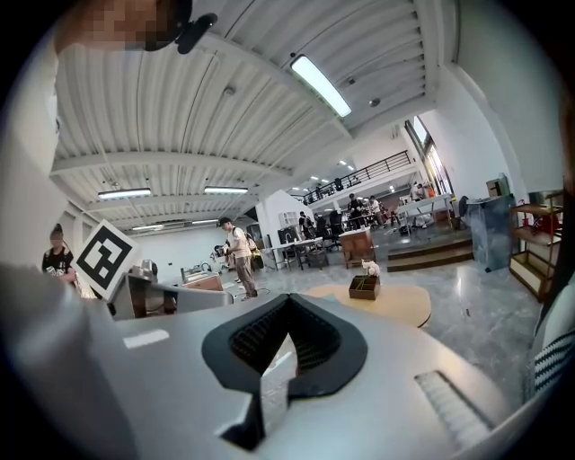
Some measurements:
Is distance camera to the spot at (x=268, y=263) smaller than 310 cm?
no

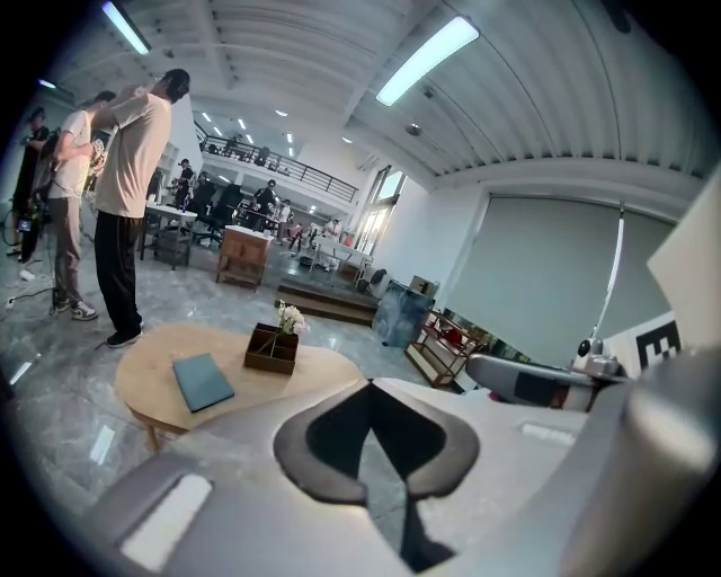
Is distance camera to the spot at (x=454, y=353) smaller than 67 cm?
no

